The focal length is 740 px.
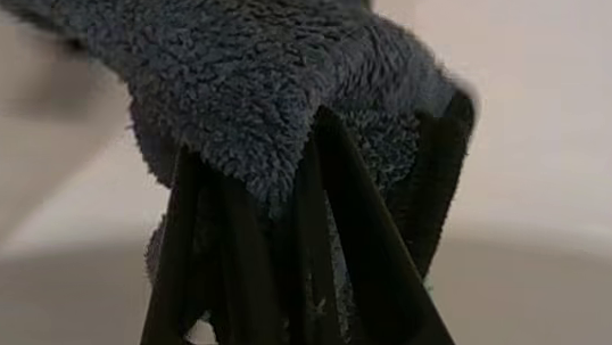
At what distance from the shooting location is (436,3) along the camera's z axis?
374mm

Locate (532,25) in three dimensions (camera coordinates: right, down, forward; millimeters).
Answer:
(111, -74, 387)

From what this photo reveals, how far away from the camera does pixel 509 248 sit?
0.394 metres

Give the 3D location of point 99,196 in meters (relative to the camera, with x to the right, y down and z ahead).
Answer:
(-0.097, 0.011, 0.333)

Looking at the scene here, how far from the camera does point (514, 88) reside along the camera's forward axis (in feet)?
1.281

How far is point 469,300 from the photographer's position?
1.206 ft

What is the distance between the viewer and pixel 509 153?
1.298 ft

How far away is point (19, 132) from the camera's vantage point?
31.5 cm

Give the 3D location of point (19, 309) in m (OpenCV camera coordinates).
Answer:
(-0.127, 0.061, 0.311)

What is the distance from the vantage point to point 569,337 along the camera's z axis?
362 mm

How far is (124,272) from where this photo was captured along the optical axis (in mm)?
335

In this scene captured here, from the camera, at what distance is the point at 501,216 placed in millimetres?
397
